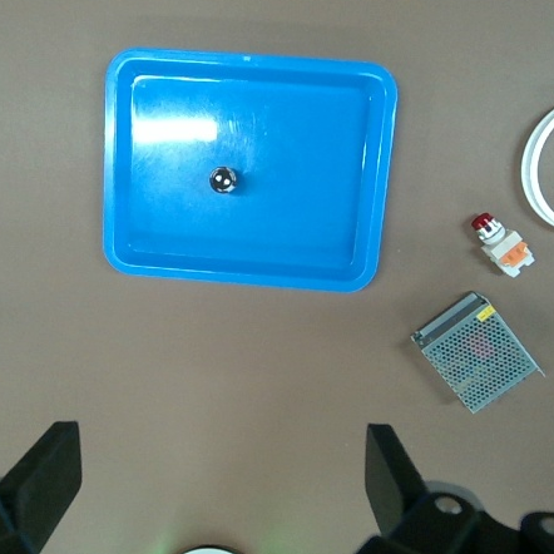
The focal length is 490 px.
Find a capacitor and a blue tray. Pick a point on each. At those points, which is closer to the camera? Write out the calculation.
Capacitor: pixel (224, 182), depth: about 54.9 cm
Blue tray: pixel (130, 243), depth: about 61.4 cm
Comparison: 54.9 < 61.4
Closer: capacitor
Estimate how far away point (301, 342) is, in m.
0.633
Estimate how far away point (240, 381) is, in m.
0.647
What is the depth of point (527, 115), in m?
0.569
